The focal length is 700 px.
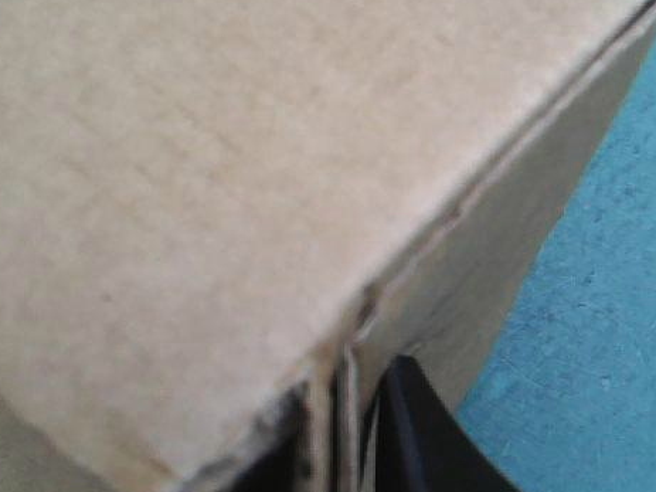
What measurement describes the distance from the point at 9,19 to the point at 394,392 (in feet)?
0.268

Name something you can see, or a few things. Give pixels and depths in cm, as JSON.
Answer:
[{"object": "box", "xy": [170, 125], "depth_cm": 10.0}]

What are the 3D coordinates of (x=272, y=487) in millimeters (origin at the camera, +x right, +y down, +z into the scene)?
(-6, 27, 80)

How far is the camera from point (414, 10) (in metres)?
0.116

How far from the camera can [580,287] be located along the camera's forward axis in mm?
268

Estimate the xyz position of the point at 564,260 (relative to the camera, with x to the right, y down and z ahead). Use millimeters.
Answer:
(92, 5, 272)

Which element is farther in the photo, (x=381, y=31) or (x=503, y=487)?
(x=381, y=31)

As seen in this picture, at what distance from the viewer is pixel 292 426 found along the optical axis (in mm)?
86

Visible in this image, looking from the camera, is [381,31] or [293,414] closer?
[293,414]

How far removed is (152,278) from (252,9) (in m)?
0.051

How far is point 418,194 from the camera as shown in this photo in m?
0.097

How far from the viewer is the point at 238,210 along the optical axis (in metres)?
0.094

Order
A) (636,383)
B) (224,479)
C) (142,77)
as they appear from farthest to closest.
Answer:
(636,383) > (142,77) > (224,479)

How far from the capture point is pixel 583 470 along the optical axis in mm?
247

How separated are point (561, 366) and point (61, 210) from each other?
0.212 metres

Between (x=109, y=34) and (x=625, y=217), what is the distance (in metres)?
0.225

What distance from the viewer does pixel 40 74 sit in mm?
104

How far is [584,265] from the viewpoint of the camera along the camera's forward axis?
271 millimetres
